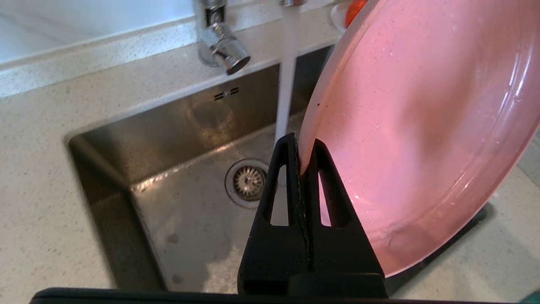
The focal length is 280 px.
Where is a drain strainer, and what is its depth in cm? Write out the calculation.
Pixel: (246, 174)
Endpoints: (238, 203), (251, 159)
Apparent size = √((251 - 238)² + (203 - 159)²) = 46 px
Real size ≈ 11.4 cm
Depth = focal length × real size / apparent size = 280 × 11.4 / 46 = 69.4 cm
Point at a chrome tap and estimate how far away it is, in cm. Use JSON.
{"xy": [224, 53], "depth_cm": 39.3}
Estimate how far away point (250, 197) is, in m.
0.64
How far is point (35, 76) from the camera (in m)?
0.40
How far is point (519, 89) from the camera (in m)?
0.18
